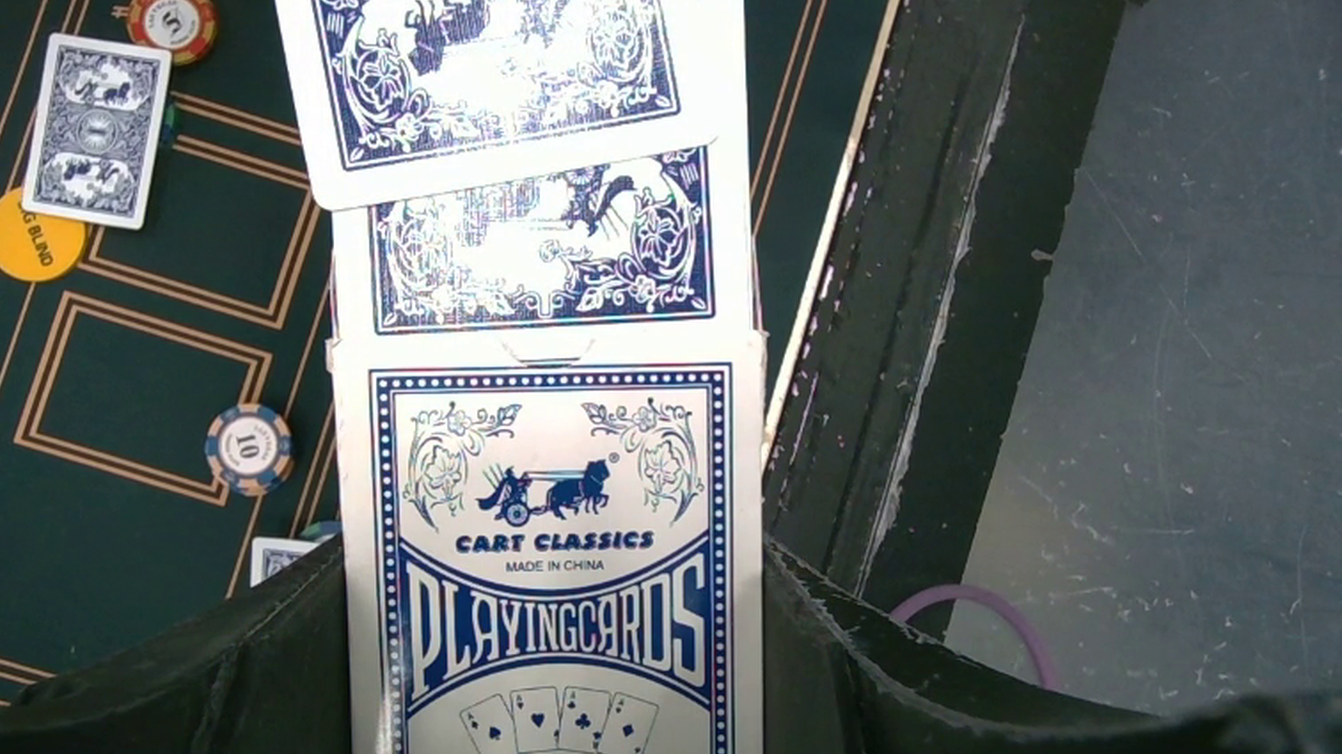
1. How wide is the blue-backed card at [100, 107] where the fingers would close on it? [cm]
around 6.2 cm
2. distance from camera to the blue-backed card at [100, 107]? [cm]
around 36.8 cm
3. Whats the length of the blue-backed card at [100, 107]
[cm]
around 8.7 cm
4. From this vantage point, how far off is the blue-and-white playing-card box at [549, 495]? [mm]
around 114 mm
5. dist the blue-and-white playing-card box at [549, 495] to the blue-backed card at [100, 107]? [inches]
around 15.1 in
